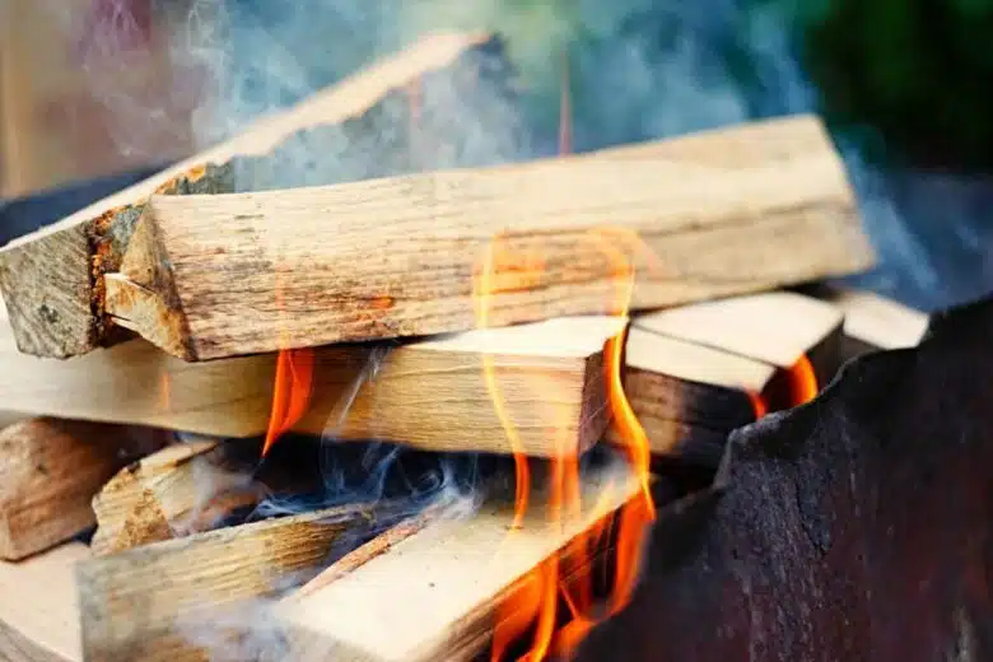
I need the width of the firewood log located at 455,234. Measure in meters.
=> 0.064
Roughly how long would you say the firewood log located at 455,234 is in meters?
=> 0.310
